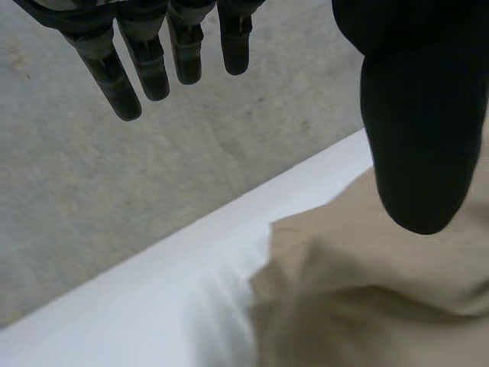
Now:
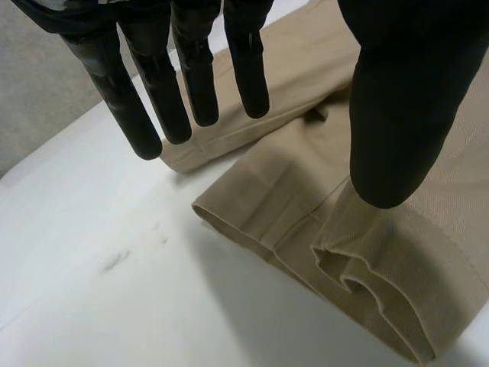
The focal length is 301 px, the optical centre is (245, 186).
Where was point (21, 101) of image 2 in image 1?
[72, 180]
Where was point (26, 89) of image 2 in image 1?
[81, 170]
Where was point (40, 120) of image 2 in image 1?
[82, 202]
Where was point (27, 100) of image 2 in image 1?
[78, 180]
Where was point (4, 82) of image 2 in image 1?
[64, 160]
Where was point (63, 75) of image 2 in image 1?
[121, 162]
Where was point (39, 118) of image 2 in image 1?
[82, 199]
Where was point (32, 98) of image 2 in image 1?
[84, 179]
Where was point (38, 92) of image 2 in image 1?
[92, 174]
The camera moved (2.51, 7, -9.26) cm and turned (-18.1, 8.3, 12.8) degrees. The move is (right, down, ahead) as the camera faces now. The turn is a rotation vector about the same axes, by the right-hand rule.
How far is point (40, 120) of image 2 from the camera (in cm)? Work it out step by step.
Match in image 1: (82, 202)
Lens distortion: small
Without the rotation = (82, 202) rotated by (18.1, -8.3, -12.8) degrees = (15, 149)
Disparity in y = 149 - 120 = 29 px
Pixels from centre = 149 - 186 = -37 px
Depth = (focal length × move down - pixels from centre × move ahead) / disparity = (301 × 7 - (-37) × (-9.26)) / 29 = (2107 - 342.62) / 29 = 1764.38 / 29 = 60.8 cm
